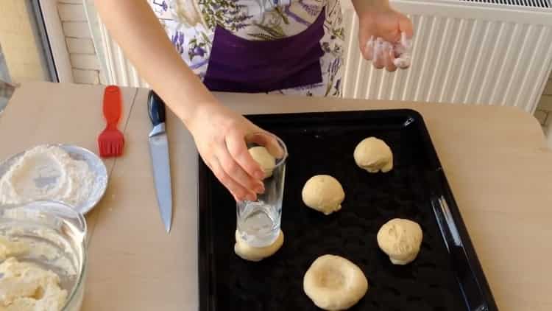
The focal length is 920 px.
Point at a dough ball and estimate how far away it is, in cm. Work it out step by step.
Location: (256, 251)
Edge pixels: (234, 250), (281, 246)
Size in pixels = sqrt((281 - 234)^2 + (250 - 246)^2) = 47 px
Real size: about 7.2 cm
Distance from the camera = focal length * real size / size in pixels = 920 * 7.2 / 47 = 140.9 cm
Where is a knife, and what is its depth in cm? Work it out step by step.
Location: (160, 158)
Edge pixels: (152, 91), (167, 232)
Size in pixels = sqrt((167 - 152)^2 + (232 - 91)^2) = 142 px
Real size: about 24.3 cm
Distance from the camera = focal length * real size / size in pixels = 920 * 24.3 / 142 = 157.4 cm
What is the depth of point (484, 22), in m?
2.265
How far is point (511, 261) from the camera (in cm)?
145.2
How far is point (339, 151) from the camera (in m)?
1.617
